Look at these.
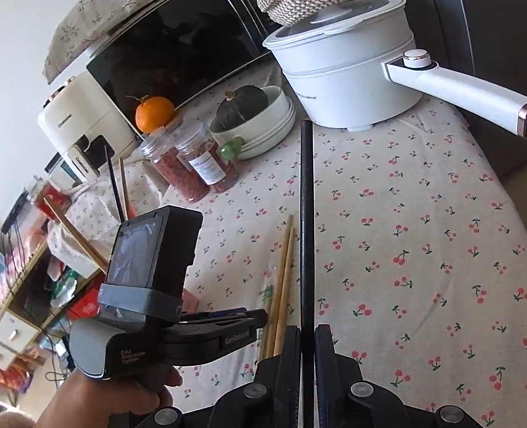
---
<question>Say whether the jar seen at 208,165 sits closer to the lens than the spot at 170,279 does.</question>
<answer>No</answer>
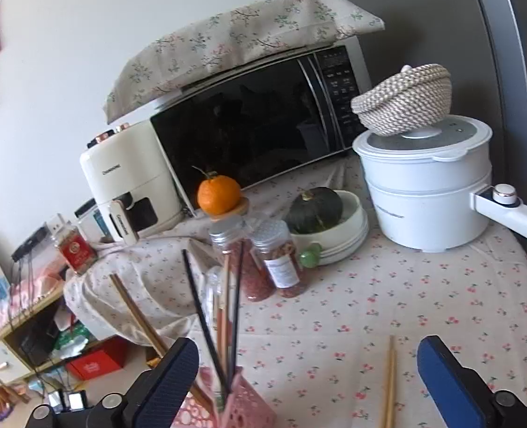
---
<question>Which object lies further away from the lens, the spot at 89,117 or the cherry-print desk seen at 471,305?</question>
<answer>spot at 89,117</answer>
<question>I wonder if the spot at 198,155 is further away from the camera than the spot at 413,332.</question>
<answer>Yes</answer>
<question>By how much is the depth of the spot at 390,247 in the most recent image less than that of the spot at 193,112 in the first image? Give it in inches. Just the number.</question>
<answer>7.9</answer>
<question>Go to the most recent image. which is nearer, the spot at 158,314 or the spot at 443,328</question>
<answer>spot at 443,328</answer>
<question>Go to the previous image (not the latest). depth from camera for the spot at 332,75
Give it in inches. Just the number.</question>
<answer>14.2</answer>
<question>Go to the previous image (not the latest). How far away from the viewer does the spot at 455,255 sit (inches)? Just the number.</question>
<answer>8.9</answer>
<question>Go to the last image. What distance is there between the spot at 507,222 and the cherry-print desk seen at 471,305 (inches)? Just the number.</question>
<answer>4.9</answer>
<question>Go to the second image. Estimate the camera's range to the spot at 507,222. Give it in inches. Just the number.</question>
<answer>11.1</answer>
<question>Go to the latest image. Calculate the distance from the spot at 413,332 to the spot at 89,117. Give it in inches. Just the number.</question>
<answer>42.1</answer>
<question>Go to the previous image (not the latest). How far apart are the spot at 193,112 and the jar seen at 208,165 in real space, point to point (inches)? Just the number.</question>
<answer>11.1</answer>
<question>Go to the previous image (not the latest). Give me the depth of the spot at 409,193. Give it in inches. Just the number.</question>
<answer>11.9</answer>
